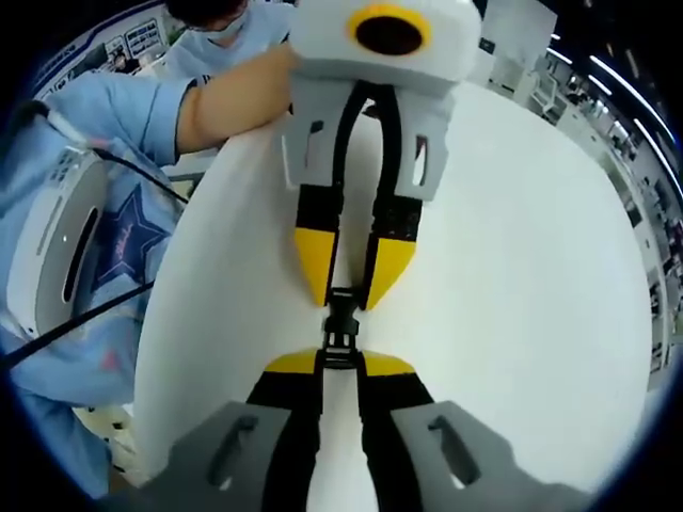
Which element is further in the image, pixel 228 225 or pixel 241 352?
pixel 228 225

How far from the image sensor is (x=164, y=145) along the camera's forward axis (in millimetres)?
177

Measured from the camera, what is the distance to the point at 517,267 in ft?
0.51

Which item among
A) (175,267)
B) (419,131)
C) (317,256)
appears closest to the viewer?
(419,131)

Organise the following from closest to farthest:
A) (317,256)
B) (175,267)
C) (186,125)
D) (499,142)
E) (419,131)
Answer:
(419,131) → (317,256) → (175,267) → (186,125) → (499,142)

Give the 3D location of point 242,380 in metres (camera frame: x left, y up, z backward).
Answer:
(0.062, -0.079, -0.115)

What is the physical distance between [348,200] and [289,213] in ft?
0.15

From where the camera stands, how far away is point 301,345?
0.13 meters

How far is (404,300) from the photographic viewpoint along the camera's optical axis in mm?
142

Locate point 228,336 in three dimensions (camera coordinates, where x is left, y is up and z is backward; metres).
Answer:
(0.074, -0.054, -0.127)

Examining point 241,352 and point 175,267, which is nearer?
point 241,352

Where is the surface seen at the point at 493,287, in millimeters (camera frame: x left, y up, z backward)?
(-120, -26, -146)

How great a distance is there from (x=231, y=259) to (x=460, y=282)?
169 millimetres

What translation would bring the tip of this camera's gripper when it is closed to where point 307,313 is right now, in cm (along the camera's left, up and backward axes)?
(3.2, 1.9, -0.9)

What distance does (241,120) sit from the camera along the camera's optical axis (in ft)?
0.62

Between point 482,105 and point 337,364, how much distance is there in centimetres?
48.6

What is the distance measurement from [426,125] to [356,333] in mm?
118

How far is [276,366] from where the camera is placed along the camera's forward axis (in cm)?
8.3

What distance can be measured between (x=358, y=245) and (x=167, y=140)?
0.25 metres

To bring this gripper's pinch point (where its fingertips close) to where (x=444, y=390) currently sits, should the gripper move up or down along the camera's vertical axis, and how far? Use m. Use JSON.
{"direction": "down", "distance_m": 0.033}

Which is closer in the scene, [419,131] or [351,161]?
[419,131]

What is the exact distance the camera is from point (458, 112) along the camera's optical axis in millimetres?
265

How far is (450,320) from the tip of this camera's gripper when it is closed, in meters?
0.07

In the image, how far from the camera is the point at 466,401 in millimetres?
110

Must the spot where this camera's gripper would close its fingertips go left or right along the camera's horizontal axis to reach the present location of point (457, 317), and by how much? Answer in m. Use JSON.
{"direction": "right", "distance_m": 0.069}

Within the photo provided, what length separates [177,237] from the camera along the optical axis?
0.16m

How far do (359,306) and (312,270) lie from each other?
40mm
